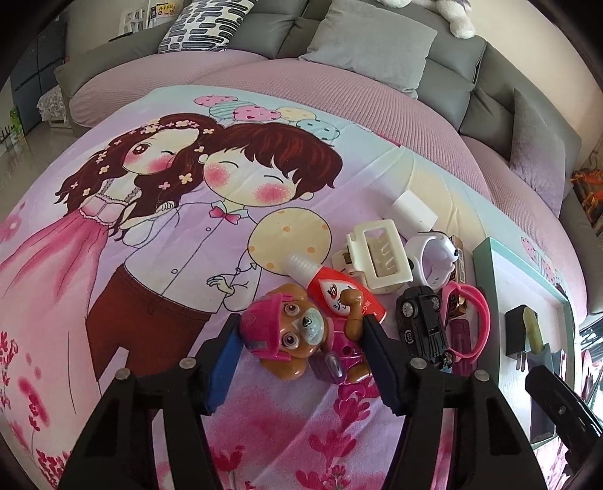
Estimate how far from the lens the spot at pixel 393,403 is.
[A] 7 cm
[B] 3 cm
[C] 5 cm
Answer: [A] 7 cm
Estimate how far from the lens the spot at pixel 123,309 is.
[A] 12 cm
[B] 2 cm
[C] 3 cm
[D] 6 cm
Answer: [A] 12 cm
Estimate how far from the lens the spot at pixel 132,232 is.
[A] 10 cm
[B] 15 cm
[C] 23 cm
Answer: [B] 15 cm
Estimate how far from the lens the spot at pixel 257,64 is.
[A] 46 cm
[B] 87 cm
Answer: [A] 46 cm
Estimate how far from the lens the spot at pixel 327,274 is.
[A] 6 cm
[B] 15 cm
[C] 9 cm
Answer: [B] 15 cm
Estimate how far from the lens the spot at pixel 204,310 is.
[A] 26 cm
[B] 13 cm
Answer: [B] 13 cm
